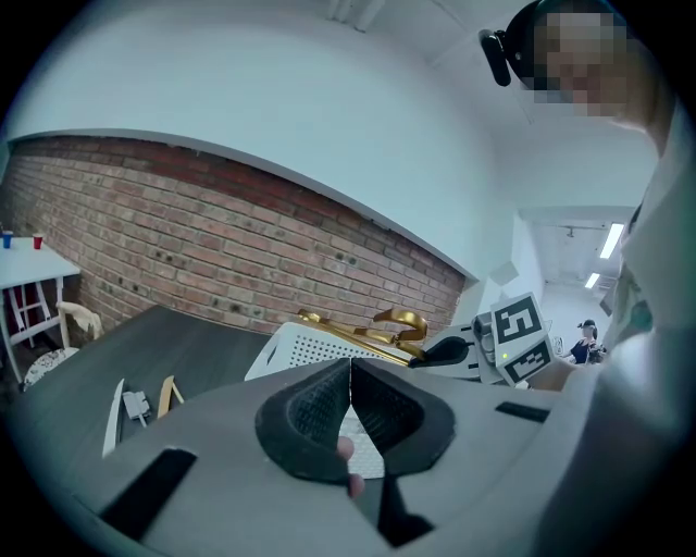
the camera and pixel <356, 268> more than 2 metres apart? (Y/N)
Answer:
N.
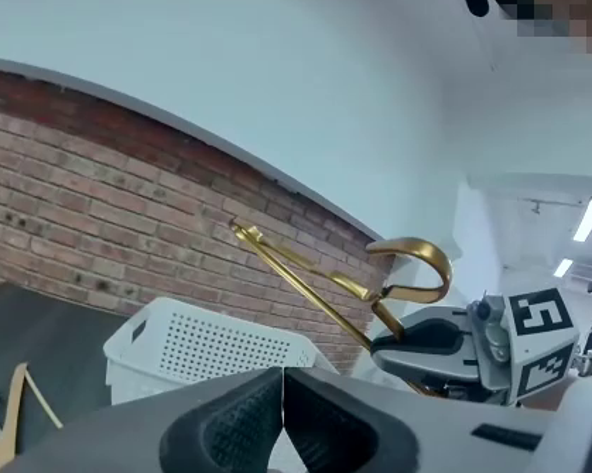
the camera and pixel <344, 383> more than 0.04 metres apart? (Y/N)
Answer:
Y.
